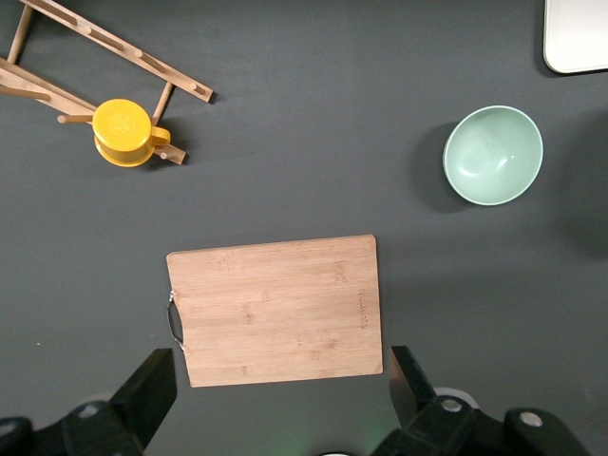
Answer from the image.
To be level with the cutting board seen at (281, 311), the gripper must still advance 427 mm.
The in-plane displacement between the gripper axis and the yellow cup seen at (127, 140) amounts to 214 mm left and 151 mm up.
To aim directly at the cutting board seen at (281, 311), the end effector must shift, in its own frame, down.
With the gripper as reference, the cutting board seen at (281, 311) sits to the left.
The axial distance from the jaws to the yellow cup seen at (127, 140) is 307 mm.
